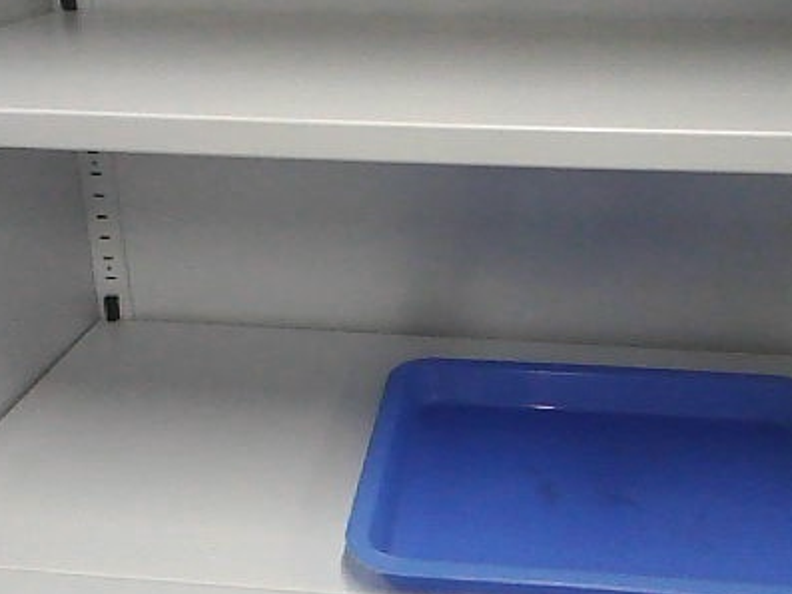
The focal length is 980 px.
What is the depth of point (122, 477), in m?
0.695
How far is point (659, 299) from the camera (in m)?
0.876
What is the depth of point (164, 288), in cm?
92.5
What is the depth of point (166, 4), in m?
0.817
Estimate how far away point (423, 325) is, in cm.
91.4
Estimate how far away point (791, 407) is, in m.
0.757
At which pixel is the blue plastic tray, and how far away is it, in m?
(659, 483), 0.678 m
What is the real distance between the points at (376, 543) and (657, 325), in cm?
41.3
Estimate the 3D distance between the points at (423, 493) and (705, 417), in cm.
23.8
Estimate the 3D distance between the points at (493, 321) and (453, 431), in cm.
19.4
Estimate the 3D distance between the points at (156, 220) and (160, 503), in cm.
32.9
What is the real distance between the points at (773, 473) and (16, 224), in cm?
60.5
